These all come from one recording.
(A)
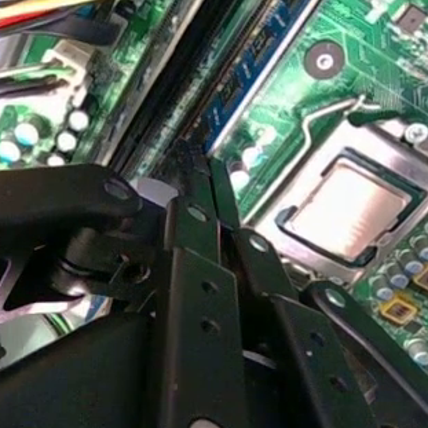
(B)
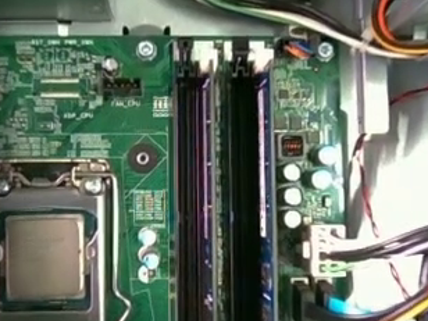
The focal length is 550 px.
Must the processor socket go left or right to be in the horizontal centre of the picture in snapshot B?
right
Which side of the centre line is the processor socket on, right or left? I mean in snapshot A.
right
